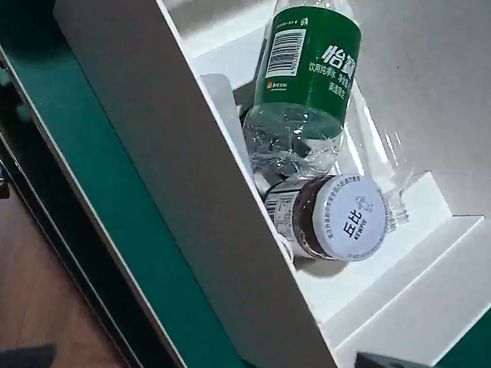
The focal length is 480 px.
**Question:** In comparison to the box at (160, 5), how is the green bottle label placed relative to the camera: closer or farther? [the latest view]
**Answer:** Farther

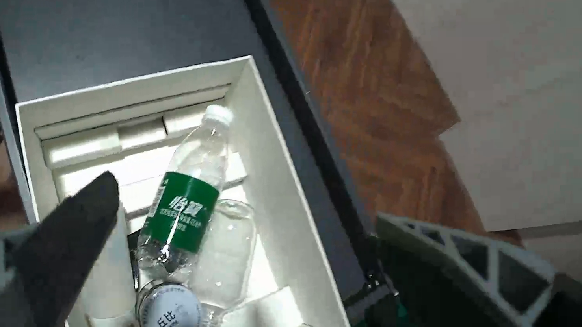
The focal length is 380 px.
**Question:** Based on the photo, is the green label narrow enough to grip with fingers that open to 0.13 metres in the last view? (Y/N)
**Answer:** Y

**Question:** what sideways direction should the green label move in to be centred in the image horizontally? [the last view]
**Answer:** Right

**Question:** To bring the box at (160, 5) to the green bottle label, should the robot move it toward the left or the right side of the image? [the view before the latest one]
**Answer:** Right

